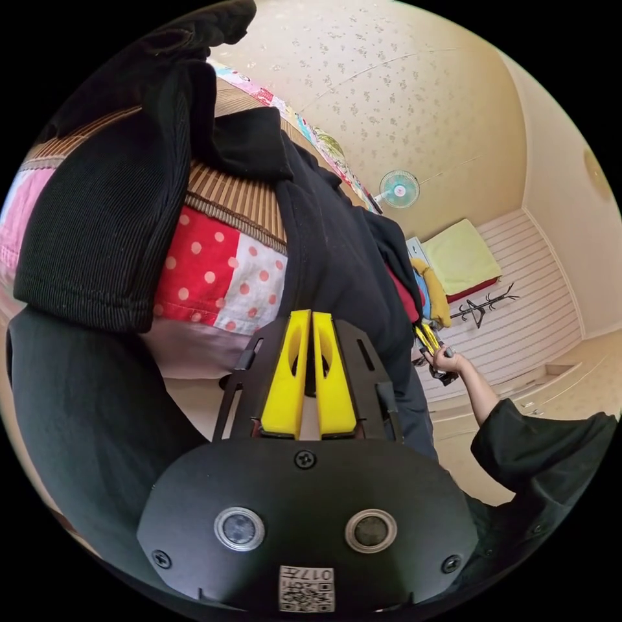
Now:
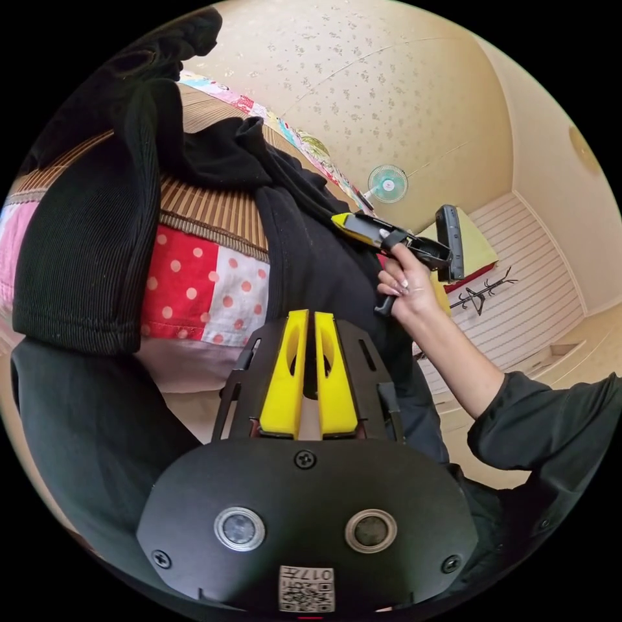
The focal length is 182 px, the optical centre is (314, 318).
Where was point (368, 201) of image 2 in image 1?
[379, 204]
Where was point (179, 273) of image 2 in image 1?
[199, 255]
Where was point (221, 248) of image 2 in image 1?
[242, 235]
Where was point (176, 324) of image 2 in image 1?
[191, 307]
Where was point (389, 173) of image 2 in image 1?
[402, 179]
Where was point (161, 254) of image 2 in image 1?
[182, 234]
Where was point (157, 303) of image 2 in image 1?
[173, 283]
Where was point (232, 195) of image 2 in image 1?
[254, 184]
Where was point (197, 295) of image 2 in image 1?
[216, 279]
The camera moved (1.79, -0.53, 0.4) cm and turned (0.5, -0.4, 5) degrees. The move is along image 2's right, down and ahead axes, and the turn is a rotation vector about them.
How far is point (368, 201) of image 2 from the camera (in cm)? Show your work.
Same point in image 1: (379, 204)
Lens distortion: too large to triangulate
Depth ≈ 192.7 cm
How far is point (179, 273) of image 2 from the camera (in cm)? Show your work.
Same point in image 1: (199, 255)
Lens distortion: too large to triangulate
Depth ≈ 14.8 cm
